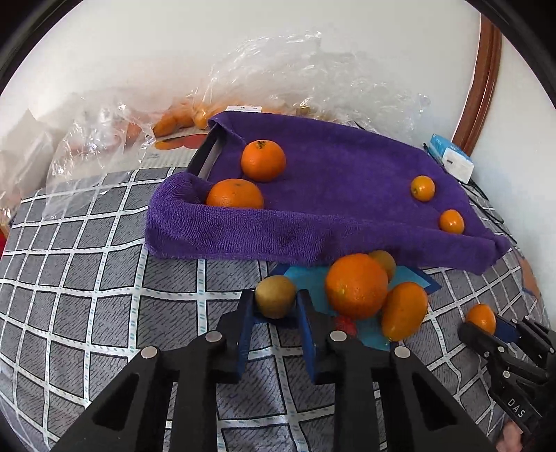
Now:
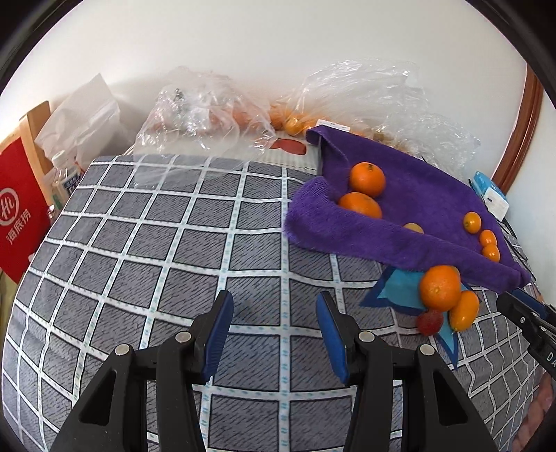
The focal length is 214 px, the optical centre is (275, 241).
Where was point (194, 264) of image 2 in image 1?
[77, 287]
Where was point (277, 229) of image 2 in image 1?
[140, 241]
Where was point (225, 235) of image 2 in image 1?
[101, 254]
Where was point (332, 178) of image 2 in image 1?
[222, 167]
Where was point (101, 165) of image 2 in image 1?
[27, 202]
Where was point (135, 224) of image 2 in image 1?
[44, 256]
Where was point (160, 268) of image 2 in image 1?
[55, 294]
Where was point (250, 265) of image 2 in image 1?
[113, 283]
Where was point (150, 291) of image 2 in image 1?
[49, 316]
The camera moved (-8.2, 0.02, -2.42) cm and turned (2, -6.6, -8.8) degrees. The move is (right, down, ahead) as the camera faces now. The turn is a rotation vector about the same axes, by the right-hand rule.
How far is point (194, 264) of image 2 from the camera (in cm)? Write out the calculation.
In image 1: (77, 287)
Lens distortion: too large to triangulate
Estimated depth ≈ 14.5 cm
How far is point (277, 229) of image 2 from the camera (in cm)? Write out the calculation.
In image 1: (140, 241)
Lens distortion: too large to triangulate
Estimated depth ≈ 17.0 cm
